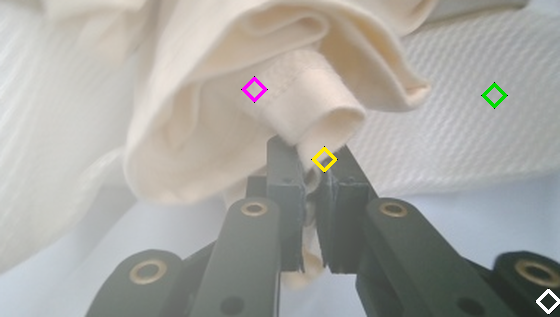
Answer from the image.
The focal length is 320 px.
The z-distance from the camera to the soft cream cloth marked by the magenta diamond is 8.9 centimetres.
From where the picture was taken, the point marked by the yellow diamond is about 9.2 centimetres away.
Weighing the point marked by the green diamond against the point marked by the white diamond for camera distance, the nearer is the point marked by the white diamond.
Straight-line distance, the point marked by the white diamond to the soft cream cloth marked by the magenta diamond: 7.6 centimetres.
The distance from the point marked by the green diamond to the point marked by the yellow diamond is 10.8 centimetres.
